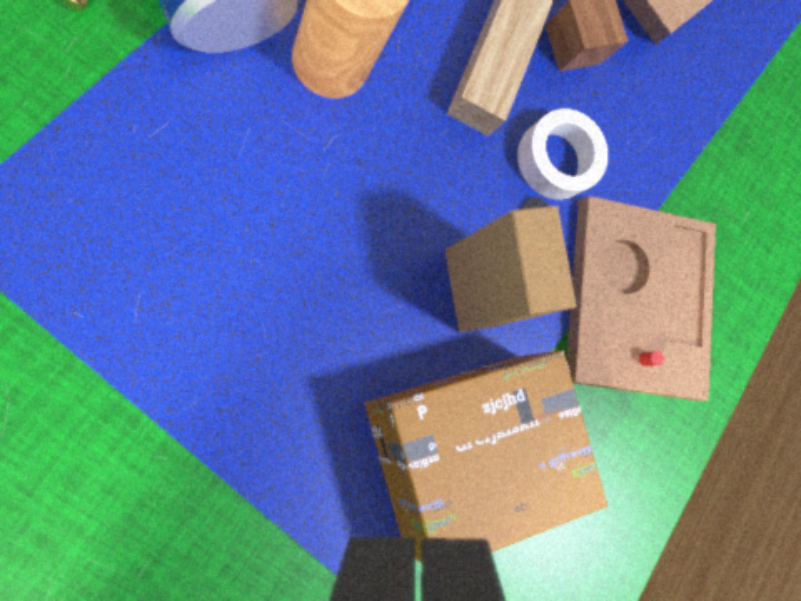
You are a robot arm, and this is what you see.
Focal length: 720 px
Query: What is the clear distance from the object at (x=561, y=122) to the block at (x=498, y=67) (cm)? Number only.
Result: 1.9
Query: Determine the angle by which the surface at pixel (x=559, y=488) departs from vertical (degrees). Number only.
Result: 90
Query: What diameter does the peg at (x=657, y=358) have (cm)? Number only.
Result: 0.8
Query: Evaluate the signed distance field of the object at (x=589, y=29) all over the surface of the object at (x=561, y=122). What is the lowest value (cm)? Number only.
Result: 3.3
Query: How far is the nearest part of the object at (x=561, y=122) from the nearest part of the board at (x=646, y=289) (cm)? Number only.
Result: 0.4
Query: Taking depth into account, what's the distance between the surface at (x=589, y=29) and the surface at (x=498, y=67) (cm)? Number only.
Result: 6.2
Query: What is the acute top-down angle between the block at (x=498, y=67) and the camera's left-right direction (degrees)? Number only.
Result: 68
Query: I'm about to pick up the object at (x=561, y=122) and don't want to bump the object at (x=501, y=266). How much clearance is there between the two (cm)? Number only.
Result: 4.8
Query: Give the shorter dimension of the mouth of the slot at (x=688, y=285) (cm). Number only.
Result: 2.3
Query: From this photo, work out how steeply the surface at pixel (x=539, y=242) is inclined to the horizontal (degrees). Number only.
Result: 0
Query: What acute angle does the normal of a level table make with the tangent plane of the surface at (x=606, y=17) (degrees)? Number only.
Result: 90
